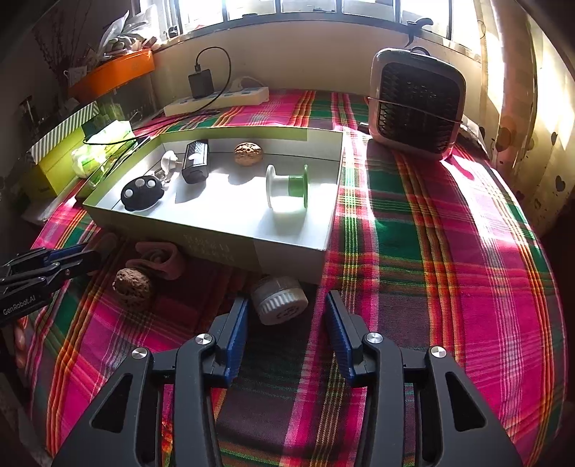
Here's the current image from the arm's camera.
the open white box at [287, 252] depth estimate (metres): 0.115
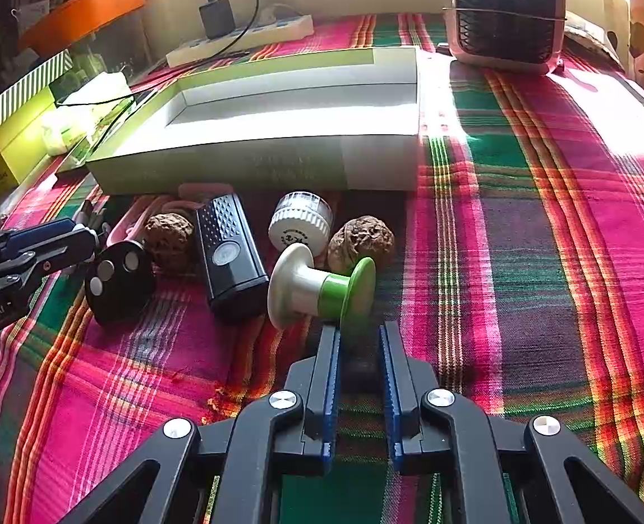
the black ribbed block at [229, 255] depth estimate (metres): 0.143
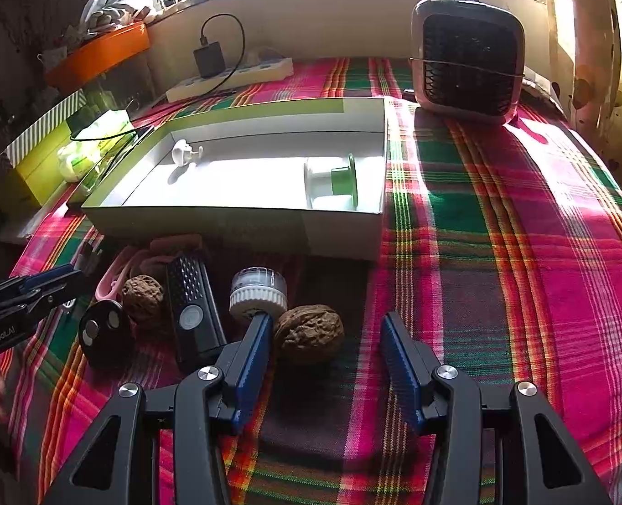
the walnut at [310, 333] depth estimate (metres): 0.108
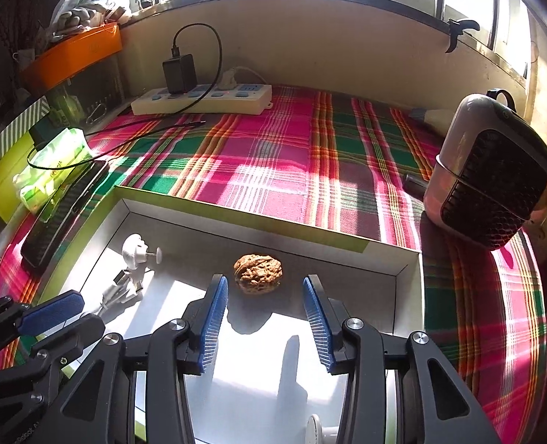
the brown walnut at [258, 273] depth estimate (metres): 0.129
